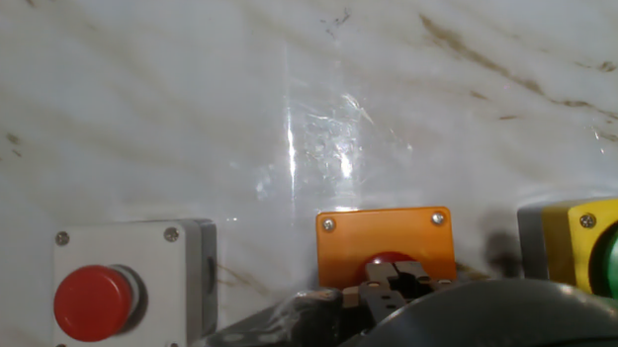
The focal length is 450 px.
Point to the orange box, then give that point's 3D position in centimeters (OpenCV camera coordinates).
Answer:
[386, 246], at (4.1, 3.9, 23.6)

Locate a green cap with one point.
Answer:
(617, 261)

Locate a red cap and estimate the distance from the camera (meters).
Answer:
(93, 303), 0.207 meters

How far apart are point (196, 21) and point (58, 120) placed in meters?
0.12

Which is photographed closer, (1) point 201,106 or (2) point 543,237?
(2) point 543,237

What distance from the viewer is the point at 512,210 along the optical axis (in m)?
0.30

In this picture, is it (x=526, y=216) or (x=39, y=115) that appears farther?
(x=39, y=115)

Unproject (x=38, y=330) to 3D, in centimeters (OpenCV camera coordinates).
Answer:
(-18.1, 10.5, 30.3)

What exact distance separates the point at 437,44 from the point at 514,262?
0.511 ft

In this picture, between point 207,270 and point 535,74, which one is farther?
point 535,74

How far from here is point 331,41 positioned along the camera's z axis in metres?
0.31

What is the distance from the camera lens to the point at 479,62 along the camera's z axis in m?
0.31

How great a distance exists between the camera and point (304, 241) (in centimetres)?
30.2

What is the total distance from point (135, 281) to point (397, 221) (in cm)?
14.1

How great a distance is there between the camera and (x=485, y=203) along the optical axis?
299 millimetres

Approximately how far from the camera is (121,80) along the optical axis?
0.31 m

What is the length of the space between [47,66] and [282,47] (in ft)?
0.54

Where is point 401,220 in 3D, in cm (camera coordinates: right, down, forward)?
(5.0, 2.5, 23.8)

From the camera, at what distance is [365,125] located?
1.004 feet

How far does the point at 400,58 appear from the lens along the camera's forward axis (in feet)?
1.01
